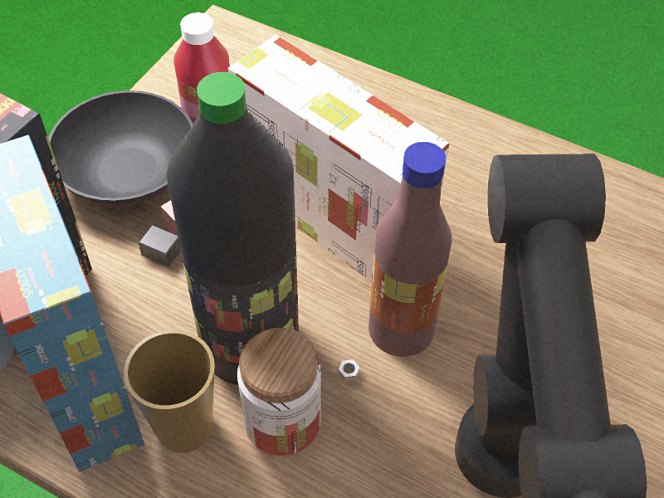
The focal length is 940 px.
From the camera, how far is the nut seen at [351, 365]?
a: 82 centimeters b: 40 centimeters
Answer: a
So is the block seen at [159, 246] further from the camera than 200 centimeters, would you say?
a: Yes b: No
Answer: b
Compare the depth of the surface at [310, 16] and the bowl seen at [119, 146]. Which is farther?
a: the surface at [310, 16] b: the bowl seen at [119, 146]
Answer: a
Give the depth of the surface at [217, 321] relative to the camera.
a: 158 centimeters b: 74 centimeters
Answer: b
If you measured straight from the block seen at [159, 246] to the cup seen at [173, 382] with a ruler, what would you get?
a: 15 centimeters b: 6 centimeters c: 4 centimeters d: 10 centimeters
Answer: a
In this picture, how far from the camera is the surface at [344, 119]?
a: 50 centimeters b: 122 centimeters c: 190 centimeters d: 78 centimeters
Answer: d
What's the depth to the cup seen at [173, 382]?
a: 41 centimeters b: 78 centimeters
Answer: b
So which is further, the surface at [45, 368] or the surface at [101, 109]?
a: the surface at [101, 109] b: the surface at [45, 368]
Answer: a
